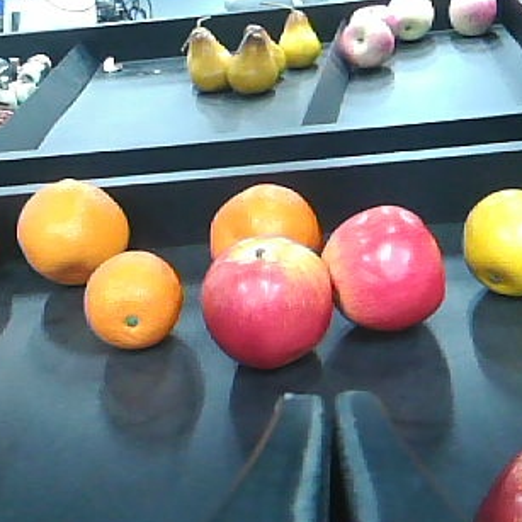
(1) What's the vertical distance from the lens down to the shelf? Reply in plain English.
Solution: It's 0.344 meters up.
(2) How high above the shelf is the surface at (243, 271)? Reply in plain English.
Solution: It's 0.076 meters up.
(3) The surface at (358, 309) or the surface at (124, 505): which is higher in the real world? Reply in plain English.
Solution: The surface at (358, 309) is higher.
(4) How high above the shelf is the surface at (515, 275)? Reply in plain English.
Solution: Its height is 0.029 meters.
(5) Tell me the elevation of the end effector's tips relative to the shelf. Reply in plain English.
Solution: I'd estimate 0.264 meters.
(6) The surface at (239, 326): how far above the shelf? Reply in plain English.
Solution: It's 0.047 meters up.
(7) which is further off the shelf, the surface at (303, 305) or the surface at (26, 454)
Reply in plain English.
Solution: The surface at (303, 305) is higher.
